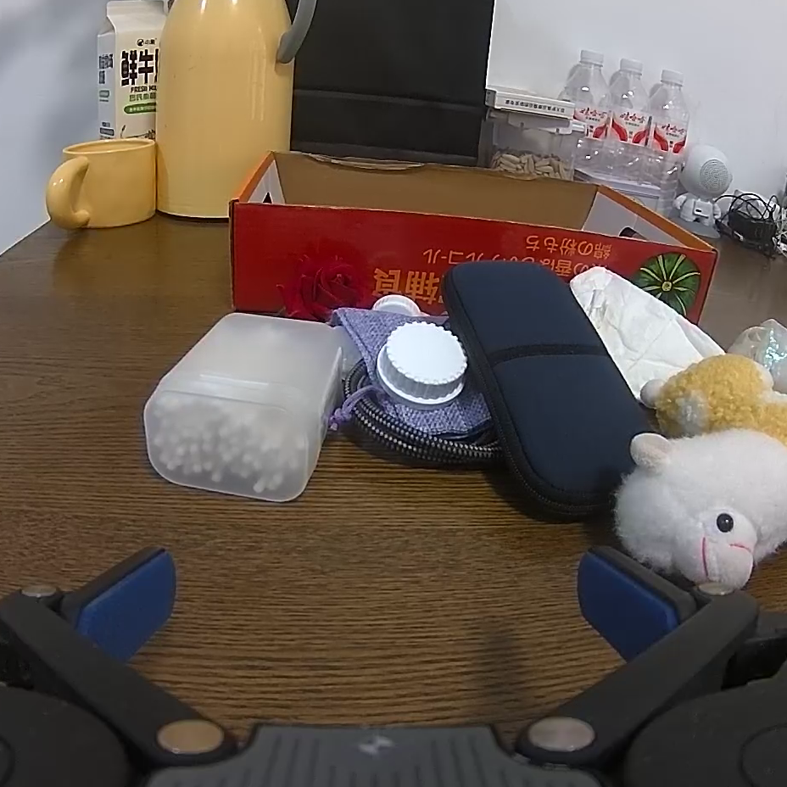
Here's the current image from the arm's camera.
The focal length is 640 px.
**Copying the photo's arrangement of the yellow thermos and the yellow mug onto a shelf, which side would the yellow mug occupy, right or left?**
left

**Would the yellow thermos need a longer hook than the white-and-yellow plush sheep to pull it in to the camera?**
yes

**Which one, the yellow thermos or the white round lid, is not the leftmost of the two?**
the white round lid

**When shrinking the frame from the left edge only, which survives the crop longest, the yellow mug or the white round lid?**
the white round lid

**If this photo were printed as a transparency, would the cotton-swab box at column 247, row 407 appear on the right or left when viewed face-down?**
right

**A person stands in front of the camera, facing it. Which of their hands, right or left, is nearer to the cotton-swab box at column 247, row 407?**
right

